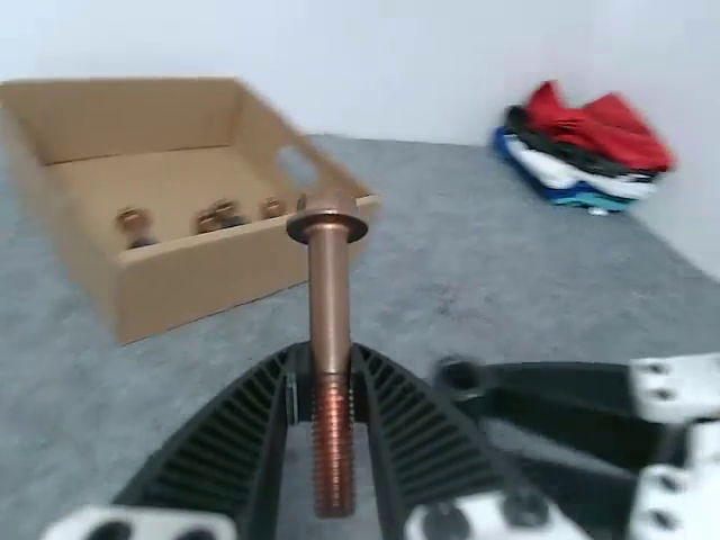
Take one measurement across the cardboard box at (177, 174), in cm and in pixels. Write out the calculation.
Actual size ~ 20.1 cm
Endpoints: (41, 221), (298, 133)
Size in pixels = sqrt((298 - 41)**2 + (221 - 133)**2) = 272 px
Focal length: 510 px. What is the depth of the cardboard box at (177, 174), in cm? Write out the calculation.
Distance from the camera = focal length * actual size / size in pixels = 510 * 20.1 / 272 = 37.7 cm
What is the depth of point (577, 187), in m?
0.62
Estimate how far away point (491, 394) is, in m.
0.16
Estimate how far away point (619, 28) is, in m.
0.67
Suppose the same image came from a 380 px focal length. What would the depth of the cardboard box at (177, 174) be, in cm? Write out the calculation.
Distance from the camera = focal length * actual size / size in pixels = 380 * 20.1 / 272 = 28.1 cm
